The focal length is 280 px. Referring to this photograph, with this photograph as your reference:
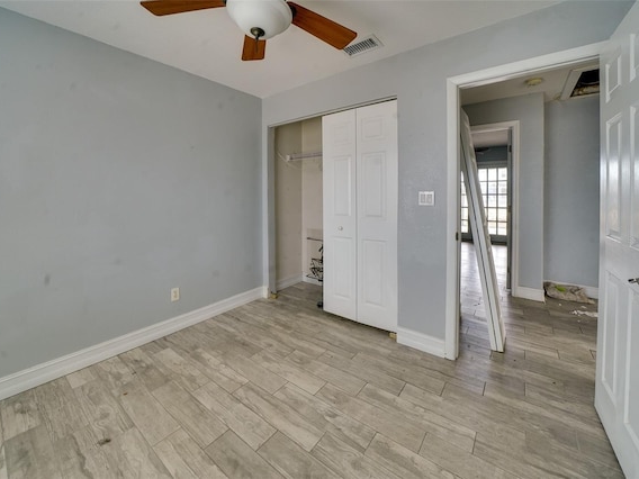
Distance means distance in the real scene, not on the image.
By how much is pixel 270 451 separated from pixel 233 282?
2.11 meters

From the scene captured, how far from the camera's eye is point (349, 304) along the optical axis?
300cm

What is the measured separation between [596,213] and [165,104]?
5.03m

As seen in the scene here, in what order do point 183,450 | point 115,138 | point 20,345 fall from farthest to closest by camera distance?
point 115,138 > point 20,345 > point 183,450

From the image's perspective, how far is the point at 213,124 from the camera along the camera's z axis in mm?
2982

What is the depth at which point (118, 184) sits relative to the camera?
230cm

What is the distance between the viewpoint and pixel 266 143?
139 inches

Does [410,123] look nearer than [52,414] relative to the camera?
No

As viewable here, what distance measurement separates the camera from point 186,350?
2.40 m

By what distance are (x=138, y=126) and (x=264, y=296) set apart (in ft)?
7.63

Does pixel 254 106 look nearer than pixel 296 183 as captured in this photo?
Yes

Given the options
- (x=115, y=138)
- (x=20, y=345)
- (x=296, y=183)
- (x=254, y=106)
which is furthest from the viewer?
(x=296, y=183)

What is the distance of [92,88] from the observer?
6.97 ft

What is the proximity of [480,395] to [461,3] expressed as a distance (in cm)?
253

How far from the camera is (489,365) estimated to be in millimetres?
2234

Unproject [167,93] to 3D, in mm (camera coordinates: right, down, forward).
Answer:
(-1440, -1367, 2581)

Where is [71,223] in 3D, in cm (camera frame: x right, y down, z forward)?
(-189, -12, 205)

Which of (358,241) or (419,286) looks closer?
(419,286)

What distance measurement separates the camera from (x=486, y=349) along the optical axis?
2482 millimetres

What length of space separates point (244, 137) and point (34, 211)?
209cm

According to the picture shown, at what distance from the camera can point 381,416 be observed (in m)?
1.69

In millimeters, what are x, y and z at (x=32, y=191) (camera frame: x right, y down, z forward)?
(-2009, -332, 1871)

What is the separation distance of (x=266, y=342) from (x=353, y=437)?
123 centimetres
